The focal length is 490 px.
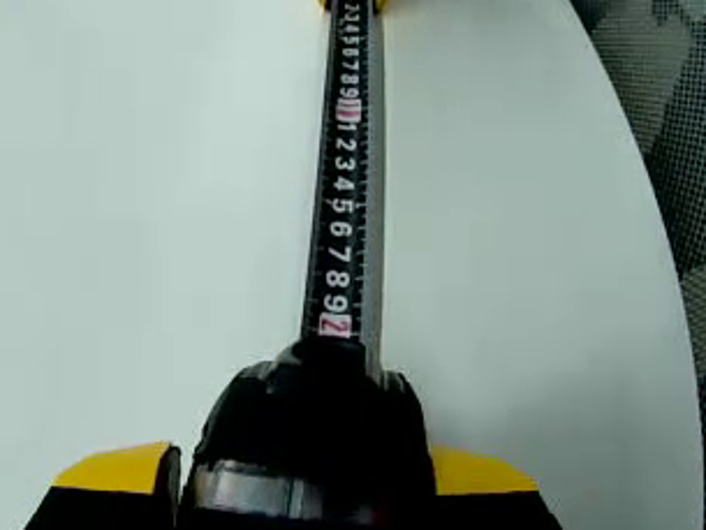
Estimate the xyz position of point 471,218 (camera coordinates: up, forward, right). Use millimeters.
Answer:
(19, 201, 50)

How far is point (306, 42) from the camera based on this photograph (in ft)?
0.840

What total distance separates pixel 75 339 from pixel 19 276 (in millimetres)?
49

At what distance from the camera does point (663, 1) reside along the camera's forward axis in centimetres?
21.5

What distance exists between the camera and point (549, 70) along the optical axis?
0.246m

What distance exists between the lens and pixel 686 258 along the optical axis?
20.4cm

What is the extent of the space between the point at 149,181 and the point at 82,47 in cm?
14.7

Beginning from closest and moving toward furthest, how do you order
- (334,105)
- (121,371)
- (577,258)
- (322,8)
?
(121,371) < (577,258) < (334,105) < (322,8)

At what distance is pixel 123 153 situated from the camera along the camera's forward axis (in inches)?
8.65

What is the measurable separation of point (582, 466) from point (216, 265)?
0.162 m

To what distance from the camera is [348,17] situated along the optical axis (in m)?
0.254

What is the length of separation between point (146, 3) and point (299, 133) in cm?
18.1

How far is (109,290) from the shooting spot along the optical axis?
0.608ft

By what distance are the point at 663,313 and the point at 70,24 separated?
1.329ft

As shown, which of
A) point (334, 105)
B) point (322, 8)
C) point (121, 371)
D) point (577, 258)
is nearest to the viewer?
point (121, 371)

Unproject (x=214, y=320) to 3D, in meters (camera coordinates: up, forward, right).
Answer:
(-0.022, 0.180, -0.052)

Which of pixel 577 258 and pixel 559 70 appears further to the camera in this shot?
pixel 559 70

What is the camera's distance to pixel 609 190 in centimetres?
20.8

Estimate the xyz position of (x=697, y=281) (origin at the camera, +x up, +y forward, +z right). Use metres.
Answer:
(-0.012, 0.196, 0.168)

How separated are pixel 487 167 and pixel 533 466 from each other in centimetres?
12.9

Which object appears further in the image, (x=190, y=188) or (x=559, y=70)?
(x=559, y=70)

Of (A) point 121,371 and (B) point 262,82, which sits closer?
(A) point 121,371

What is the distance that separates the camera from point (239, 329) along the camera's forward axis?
17.9 cm
